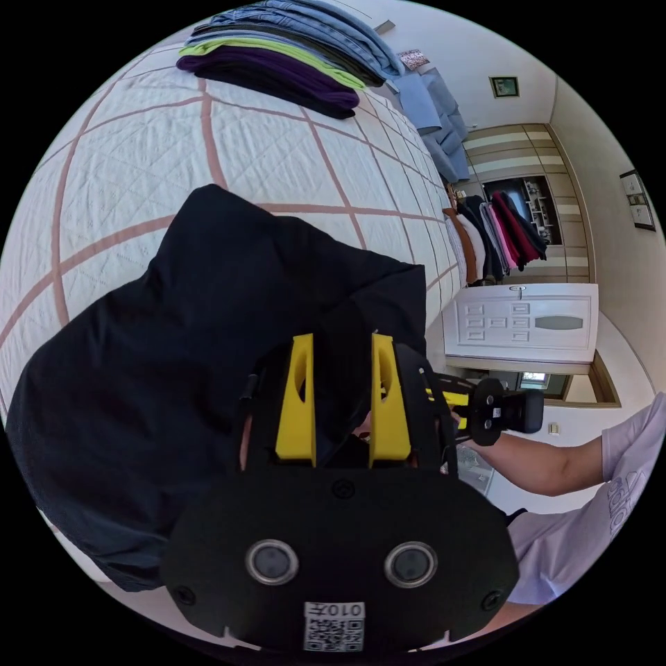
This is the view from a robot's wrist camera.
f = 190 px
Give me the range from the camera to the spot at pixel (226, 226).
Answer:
Looks like 115mm.
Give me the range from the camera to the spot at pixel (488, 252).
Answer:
Looks like 595mm.
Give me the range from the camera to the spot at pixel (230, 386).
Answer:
Looks like 137mm.
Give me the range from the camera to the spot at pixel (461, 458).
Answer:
Looks like 892mm.
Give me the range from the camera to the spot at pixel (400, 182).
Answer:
Looks like 388mm.
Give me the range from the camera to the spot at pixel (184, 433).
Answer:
Looks like 102mm.
